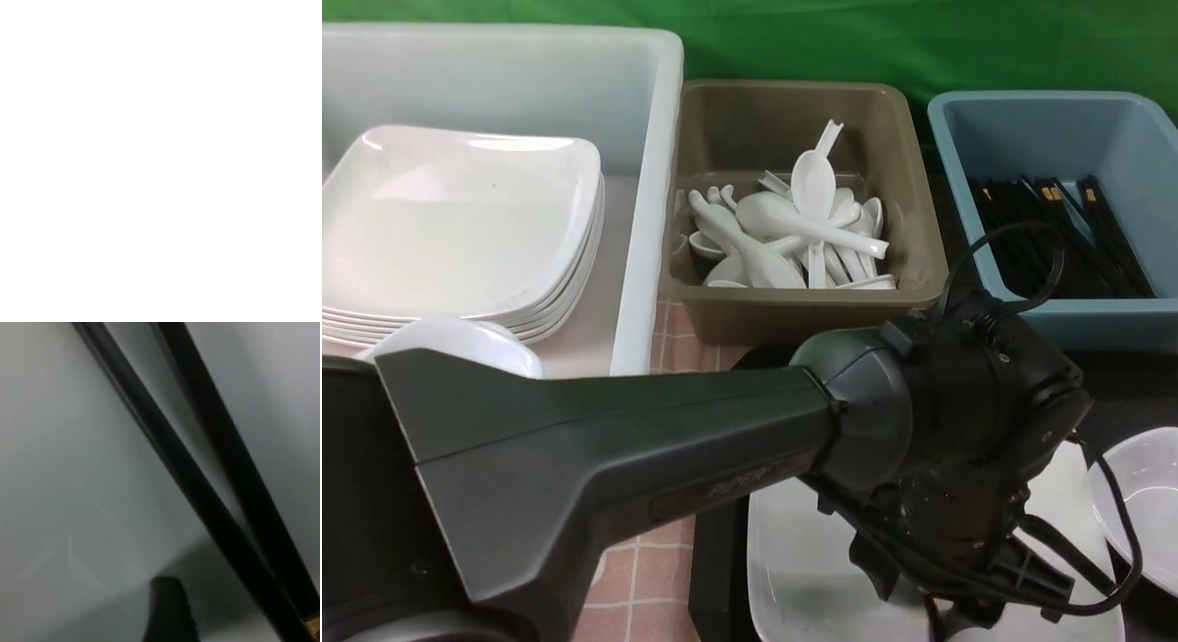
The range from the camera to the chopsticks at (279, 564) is 11.5 cm.
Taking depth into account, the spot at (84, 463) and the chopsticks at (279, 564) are 5.1 cm apart.
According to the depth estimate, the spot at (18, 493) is 10.7 cm from the camera.
